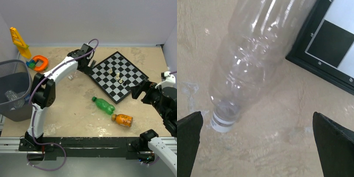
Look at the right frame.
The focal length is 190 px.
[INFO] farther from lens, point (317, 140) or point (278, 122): point (278, 122)
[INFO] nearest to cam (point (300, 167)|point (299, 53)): point (299, 53)
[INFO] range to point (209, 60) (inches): 9.3
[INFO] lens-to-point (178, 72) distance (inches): 9.9
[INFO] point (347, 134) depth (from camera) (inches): 3.7
